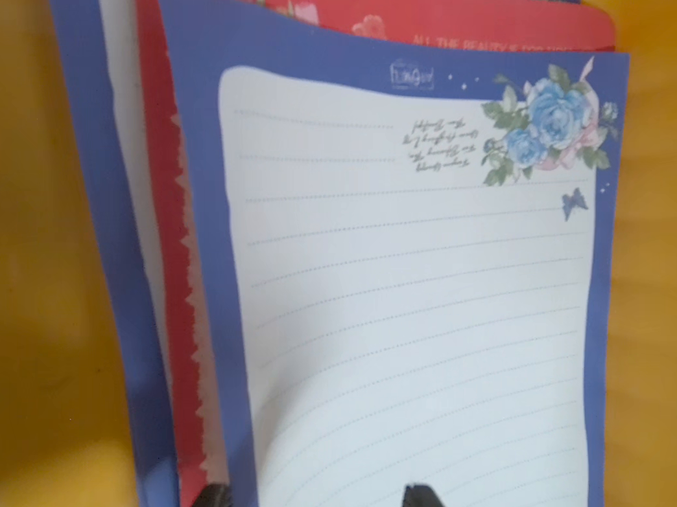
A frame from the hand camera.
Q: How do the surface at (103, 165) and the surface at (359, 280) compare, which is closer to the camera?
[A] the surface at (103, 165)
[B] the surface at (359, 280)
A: A
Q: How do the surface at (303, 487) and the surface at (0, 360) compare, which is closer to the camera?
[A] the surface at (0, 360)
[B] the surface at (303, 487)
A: A
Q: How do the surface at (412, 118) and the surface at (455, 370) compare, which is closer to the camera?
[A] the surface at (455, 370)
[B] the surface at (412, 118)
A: B
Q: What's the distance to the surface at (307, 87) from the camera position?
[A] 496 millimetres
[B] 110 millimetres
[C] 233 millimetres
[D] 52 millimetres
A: B
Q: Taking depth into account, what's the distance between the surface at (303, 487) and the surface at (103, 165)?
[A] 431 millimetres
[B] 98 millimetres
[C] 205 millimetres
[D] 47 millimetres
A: B
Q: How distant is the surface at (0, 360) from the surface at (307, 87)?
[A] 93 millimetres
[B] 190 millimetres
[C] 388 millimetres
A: A
